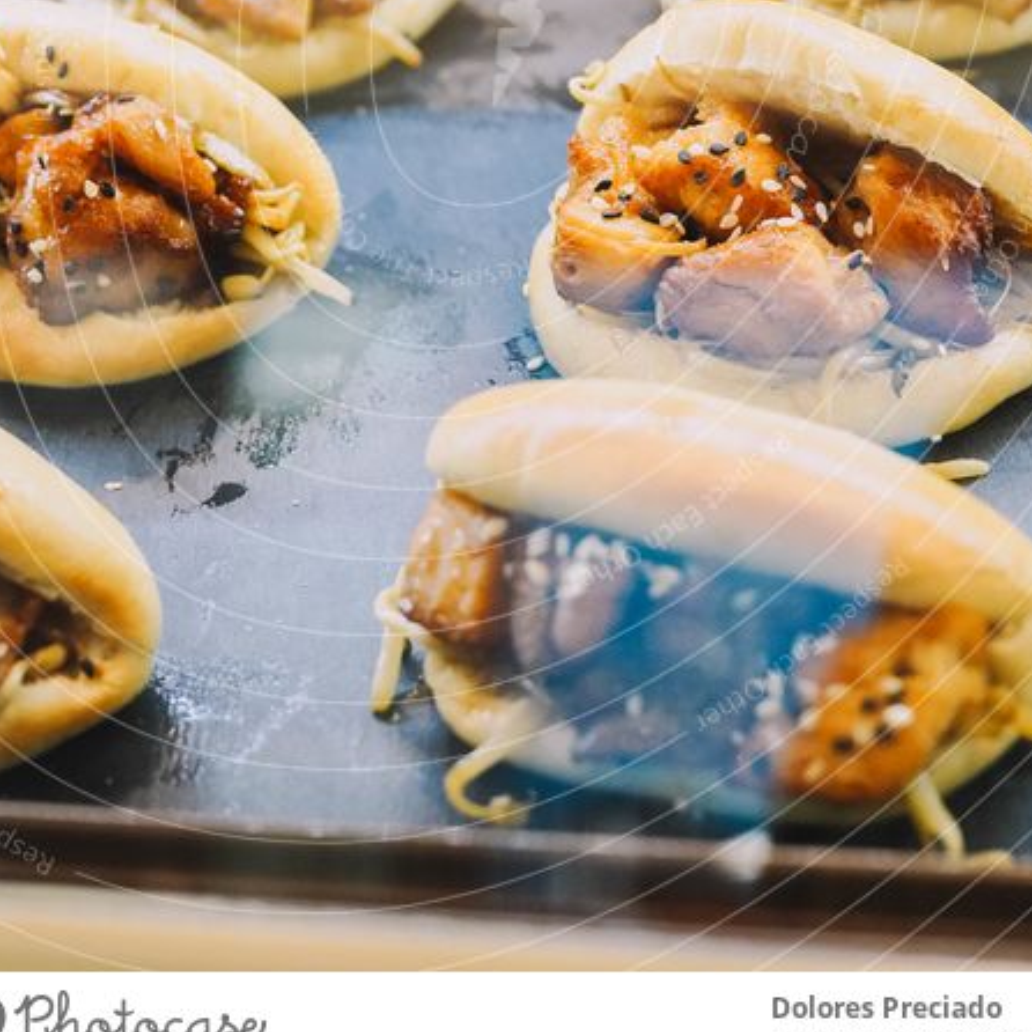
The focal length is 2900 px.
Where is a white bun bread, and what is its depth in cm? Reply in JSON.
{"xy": [734, 521], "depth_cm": 46.9}
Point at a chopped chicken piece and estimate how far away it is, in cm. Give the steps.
Location: (116, 214)
Endpoints: (10, 260), (214, 170)
Size in pixels = √((214 - 10)² + (260 - 170)²) = 223 px
Physical size ≈ 4.2 cm
Depth = focal length × physical size / size in pixels = 2900 × 4.2 / 223 = 54.6 cm
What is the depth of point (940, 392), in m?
0.516
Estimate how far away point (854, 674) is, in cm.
46.9
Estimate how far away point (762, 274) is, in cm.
51.2
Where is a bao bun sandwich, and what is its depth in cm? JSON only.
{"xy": [713, 612], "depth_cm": 47.1}
